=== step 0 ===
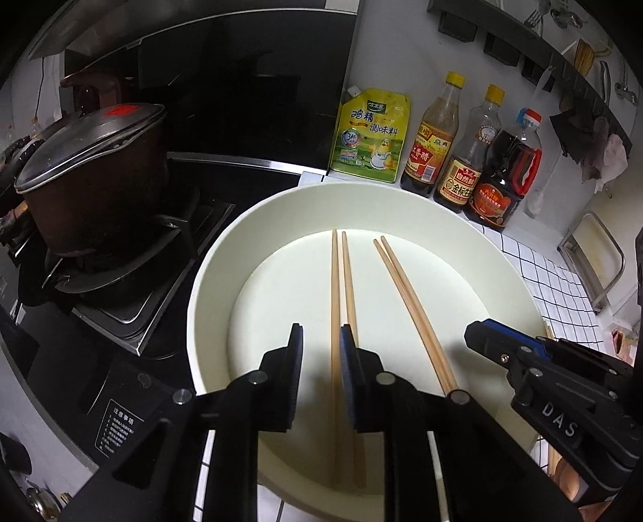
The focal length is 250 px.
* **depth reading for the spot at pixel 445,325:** 20.9 cm
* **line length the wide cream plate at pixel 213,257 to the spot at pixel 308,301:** 8.8 cm
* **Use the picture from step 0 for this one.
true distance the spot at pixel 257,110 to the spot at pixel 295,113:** 6.9 cm
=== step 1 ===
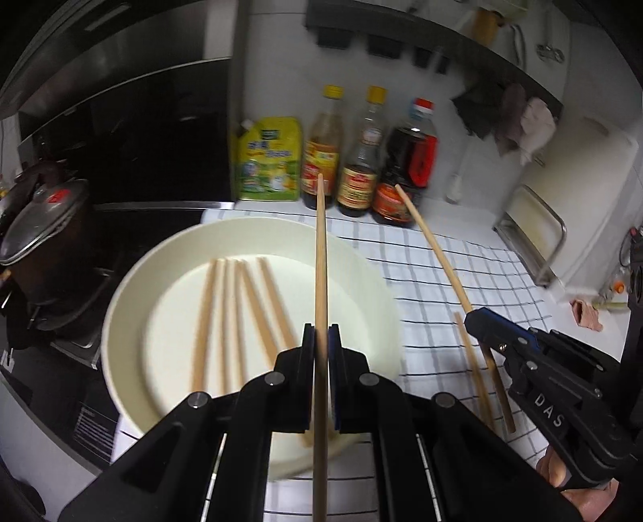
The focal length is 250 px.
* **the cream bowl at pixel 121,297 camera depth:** 19.1 cm
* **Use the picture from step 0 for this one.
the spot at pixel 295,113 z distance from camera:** 33.9 cm
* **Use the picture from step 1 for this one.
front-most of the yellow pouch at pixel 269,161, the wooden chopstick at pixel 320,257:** the wooden chopstick
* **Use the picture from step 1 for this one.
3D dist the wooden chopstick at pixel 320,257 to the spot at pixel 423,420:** 11.6 cm
